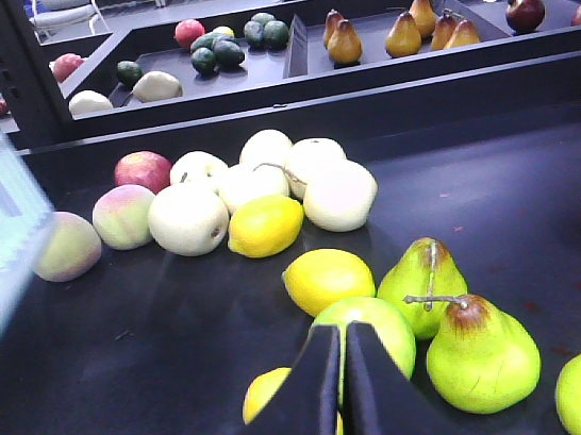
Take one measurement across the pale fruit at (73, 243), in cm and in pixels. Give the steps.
Actual span ~ 7.4 cm
Endpoints: (60, 281), (82, 218)
Span in pixels = sqrt((82 - 60)**2 + (281 - 218)**2) = 67 px
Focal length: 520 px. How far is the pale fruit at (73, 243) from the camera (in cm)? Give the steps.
Distance from the camera = focal length * actual span / span in pixels = 520 * 7.4 / 67 = 57.4 cm
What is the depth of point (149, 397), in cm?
44.2
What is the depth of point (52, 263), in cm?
57.5
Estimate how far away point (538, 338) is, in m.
0.436
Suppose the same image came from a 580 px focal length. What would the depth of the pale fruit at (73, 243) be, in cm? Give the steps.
Distance from the camera = focal length * actual span / span in pixels = 580 * 7.4 / 67 = 64.1 cm
